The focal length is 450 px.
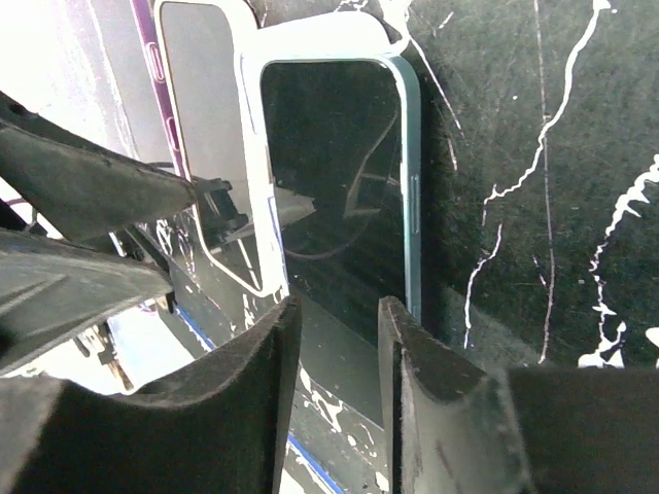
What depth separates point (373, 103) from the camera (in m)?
0.138

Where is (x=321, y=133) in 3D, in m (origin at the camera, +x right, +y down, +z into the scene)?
(-0.002, -0.040, 0.160)

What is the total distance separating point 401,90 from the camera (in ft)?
0.427

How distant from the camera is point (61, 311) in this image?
176mm

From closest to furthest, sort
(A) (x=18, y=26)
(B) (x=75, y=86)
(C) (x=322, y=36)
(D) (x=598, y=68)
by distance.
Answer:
(D) (x=598, y=68), (C) (x=322, y=36), (B) (x=75, y=86), (A) (x=18, y=26)

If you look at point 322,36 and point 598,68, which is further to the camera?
point 322,36

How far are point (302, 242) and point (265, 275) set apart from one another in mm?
61

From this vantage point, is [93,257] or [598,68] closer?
[598,68]

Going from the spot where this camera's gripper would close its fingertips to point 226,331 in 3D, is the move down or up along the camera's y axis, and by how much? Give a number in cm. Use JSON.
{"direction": "down", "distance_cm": 5.0}

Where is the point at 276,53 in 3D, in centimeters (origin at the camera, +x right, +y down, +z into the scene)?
(-2.0, -7.3, 17.1)

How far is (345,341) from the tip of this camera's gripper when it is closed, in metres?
0.067

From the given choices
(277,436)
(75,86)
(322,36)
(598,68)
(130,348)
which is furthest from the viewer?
(130,348)

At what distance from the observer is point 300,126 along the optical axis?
170 millimetres

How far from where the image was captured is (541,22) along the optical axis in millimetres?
104

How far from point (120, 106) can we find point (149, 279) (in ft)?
0.793

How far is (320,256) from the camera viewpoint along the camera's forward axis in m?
0.192

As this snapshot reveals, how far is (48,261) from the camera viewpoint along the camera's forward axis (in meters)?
0.160

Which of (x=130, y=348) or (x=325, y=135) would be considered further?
(x=130, y=348)

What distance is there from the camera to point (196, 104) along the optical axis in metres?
0.236

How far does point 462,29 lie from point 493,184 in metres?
0.044

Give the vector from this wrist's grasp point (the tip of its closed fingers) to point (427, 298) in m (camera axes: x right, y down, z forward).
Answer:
(0.035, 0.001, 0.020)

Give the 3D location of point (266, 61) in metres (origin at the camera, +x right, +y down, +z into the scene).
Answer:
(-0.024, -0.072, 0.176)

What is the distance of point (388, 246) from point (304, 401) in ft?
0.601

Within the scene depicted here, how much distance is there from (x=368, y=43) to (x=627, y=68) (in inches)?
3.08

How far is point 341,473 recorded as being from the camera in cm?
30.1

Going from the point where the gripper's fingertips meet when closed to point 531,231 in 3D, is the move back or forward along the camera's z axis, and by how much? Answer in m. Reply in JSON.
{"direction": "back", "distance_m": 0.024}

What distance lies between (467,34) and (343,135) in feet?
0.166
